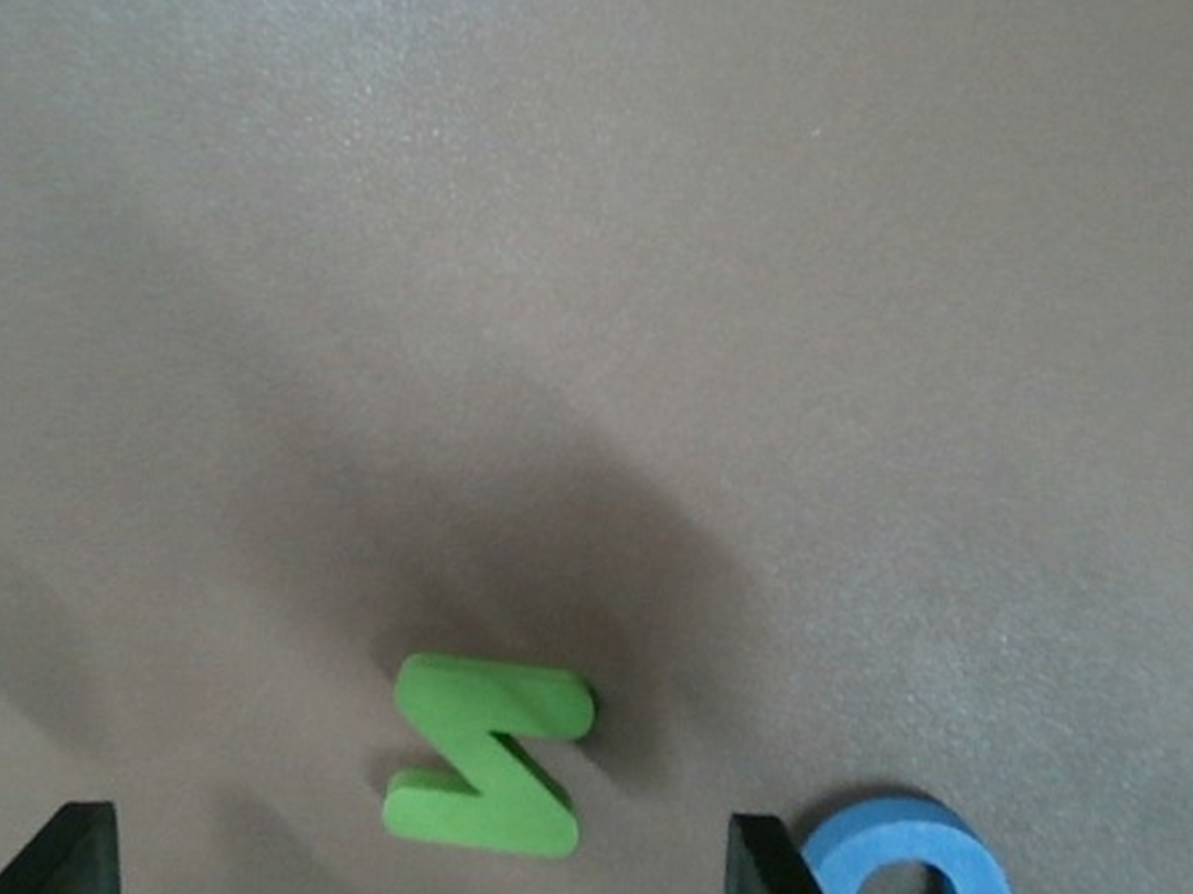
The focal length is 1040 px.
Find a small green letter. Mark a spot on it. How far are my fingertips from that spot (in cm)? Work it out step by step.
Where the fingertips would meet: at (423, 861), depth ≈ 16.4 cm
Small green letter: at (500, 804), depth ≈ 16.8 cm
Ahead = object depth - fingertip depth = 16.8 - 16.4 = 0.4 cm
Right of the fingertips ≈ 1.2 cm
Down from the fingertips ≈ -0.8 cm
Straight-line distance = sqrt(ahead^2 + right^2 + down^2) = sqrt(0.4^2 + 1.2^2 + (-0.8)^2) = 1.5 cm
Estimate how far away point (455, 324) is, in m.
0.16
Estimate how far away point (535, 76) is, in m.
0.16
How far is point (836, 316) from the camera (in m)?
0.16
